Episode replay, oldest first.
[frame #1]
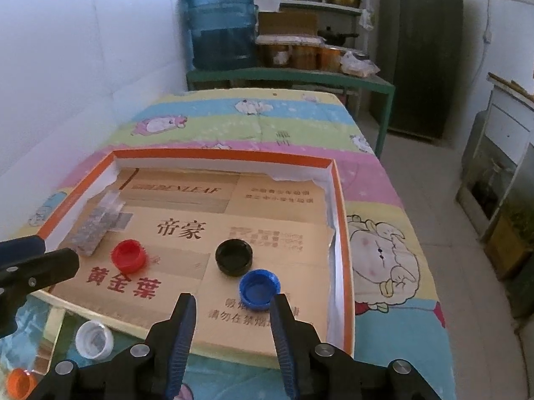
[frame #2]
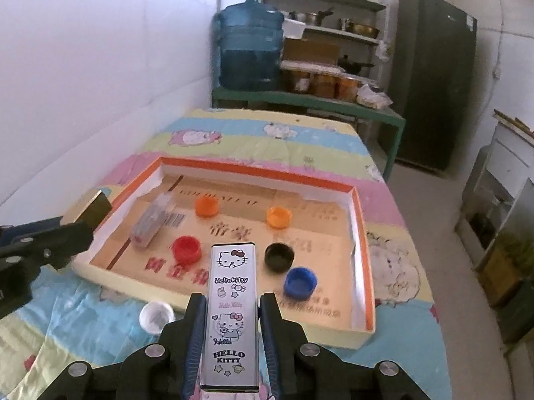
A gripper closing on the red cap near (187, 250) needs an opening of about 3 cm.
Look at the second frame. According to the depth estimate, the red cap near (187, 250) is 27 cm from the camera.
